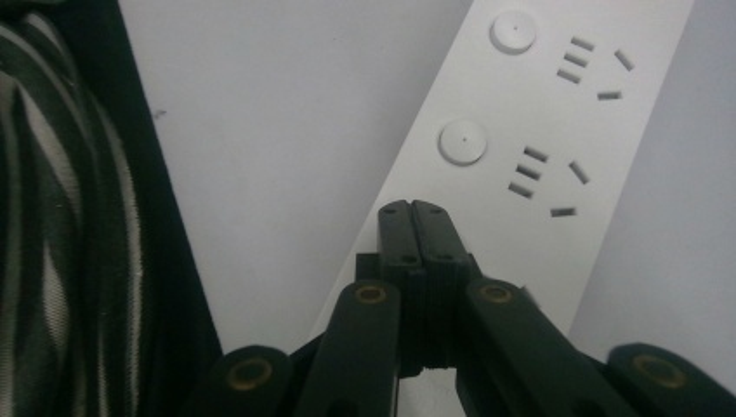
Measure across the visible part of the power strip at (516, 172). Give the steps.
True span ≈ 6.7 cm
Edges: (409, 132), (614, 210)
Apparent span = √((614 - 409)² + (210 - 132)²) = 219 px
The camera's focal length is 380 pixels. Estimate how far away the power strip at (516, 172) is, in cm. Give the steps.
Depth = focal length · true span / apparent span = 380 · 6.7 / 219 = 11.6 cm
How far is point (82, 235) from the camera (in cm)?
16.9
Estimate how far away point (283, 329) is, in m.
0.138
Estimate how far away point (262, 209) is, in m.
0.146
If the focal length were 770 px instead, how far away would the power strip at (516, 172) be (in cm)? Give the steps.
Depth = focal length · true span / apparent span = 770 · 6.7 / 219 = 23.6 cm
